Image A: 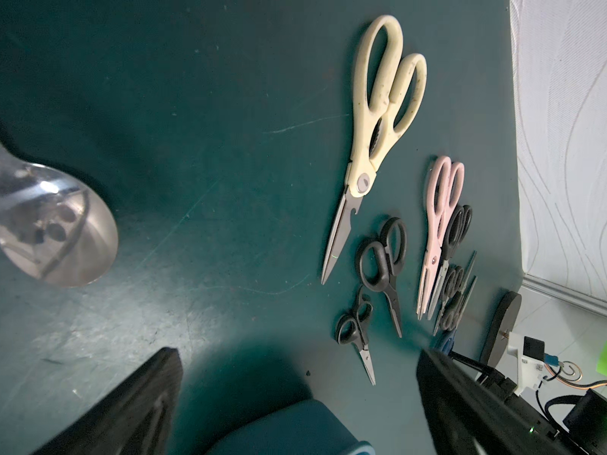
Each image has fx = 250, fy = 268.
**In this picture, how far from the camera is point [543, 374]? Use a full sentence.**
From the lens, point [543, 374] is about 41.8 cm away.

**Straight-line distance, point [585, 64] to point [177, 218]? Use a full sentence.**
distance from point [585, 64] to point [177, 218] is roughly 49.8 cm

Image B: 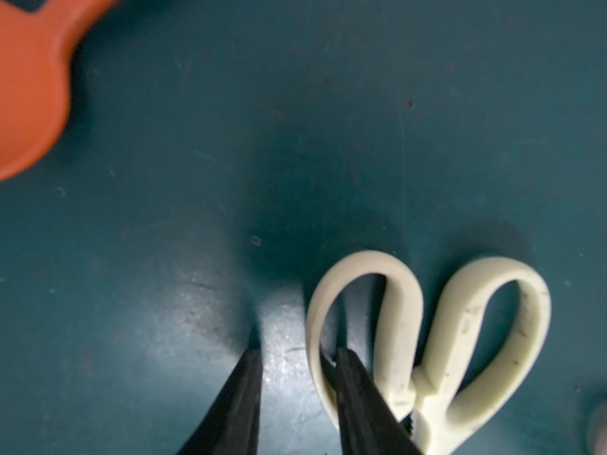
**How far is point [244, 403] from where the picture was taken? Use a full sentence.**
Looking through the camera, point [244, 403] is about 7.0 cm away.

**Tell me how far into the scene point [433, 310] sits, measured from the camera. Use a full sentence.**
The camera is separated from point [433, 310] by 9.5 cm.

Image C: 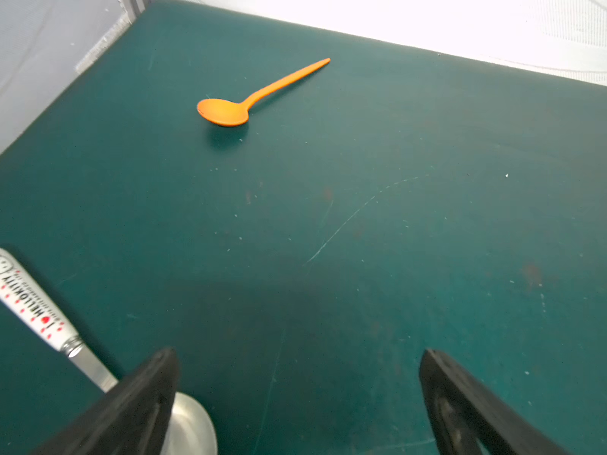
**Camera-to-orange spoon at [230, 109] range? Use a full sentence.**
From where the picture was taken, the orange spoon at [230, 109] is about 23.2 cm away.

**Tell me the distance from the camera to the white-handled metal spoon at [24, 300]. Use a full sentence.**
The white-handled metal spoon at [24, 300] is at a depth of 13.8 cm.

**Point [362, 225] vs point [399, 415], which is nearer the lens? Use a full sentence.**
Point [362, 225] and point [399, 415] differ in depth, and the closer of them is point [399, 415].

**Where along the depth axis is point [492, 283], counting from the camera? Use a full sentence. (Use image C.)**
Point [492, 283] is at a depth of 18.0 cm.

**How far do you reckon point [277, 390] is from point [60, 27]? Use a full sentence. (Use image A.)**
The 3D distance between point [277, 390] and point [60, 27] comes to 25.3 cm.

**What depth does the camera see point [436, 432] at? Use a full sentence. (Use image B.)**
As far as I can tell, point [436, 432] is 10.0 cm from the camera.

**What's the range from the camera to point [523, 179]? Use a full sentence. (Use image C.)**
The camera is separated from point [523, 179] by 23.7 cm.

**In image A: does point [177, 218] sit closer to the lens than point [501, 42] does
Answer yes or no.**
yes

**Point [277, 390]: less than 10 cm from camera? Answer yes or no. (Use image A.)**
no

